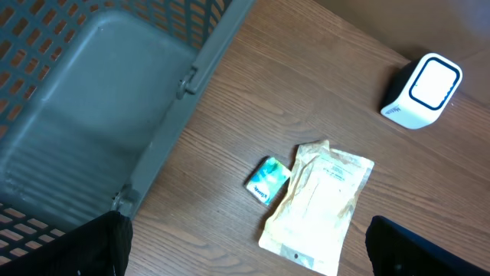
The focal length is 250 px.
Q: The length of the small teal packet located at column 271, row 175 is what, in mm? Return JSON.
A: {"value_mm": 73}
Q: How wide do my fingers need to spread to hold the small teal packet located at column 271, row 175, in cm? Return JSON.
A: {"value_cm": 5.0}
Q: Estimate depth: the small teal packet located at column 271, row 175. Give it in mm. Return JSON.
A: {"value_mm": 440}
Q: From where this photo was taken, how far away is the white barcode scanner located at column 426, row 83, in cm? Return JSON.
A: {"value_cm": 45.8}
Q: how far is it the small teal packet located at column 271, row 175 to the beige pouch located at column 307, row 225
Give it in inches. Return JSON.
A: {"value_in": 4.2}
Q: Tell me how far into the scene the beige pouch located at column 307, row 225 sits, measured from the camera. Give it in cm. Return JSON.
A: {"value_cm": 43.6}
